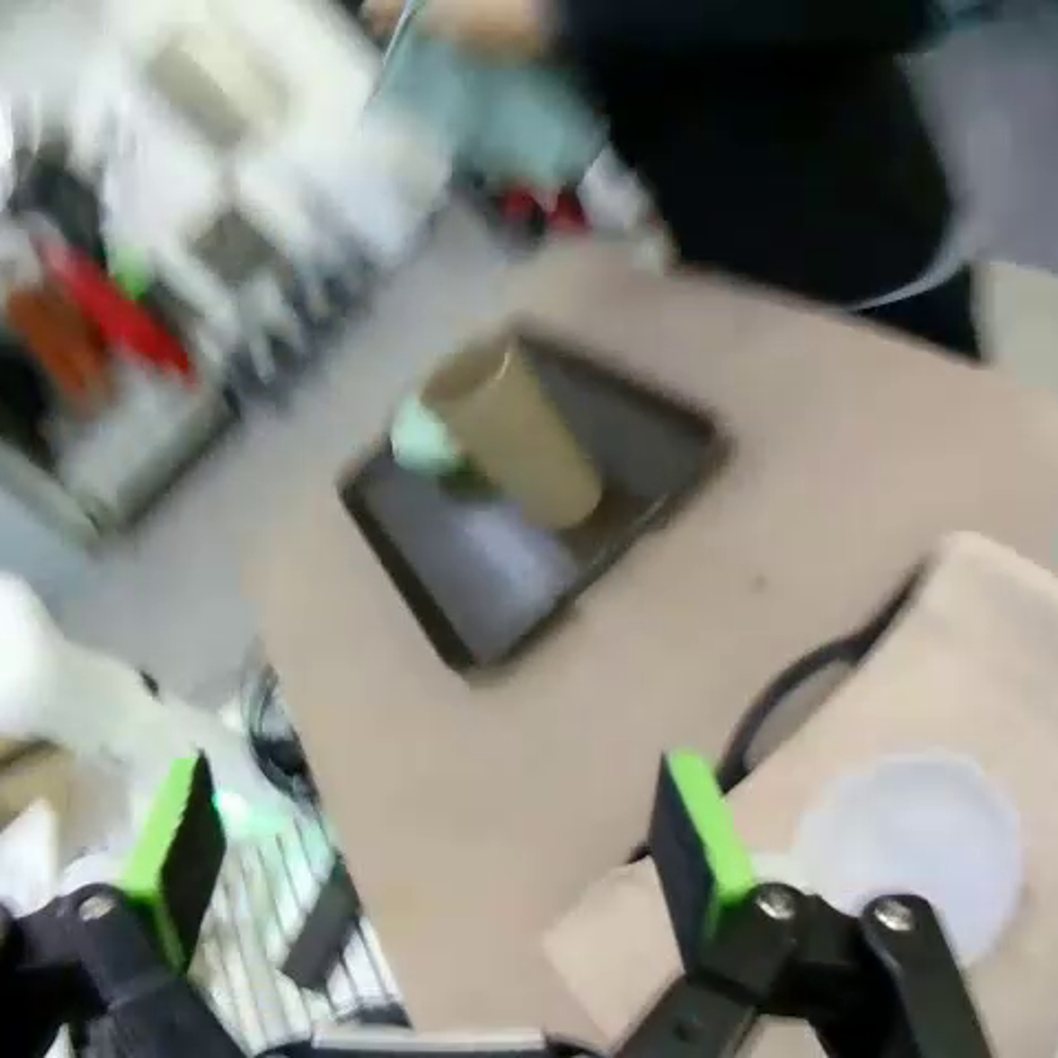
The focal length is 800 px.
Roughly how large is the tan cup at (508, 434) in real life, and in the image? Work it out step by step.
Real size ≈ 16.5 cm
Opposite edges: (459, 353), (566, 528)
Apparent size = sqrt((566 - 459)^2 + (528 - 353)^2) = 205 px
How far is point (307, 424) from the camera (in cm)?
338.6
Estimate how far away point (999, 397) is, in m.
0.444
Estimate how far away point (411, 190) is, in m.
4.059
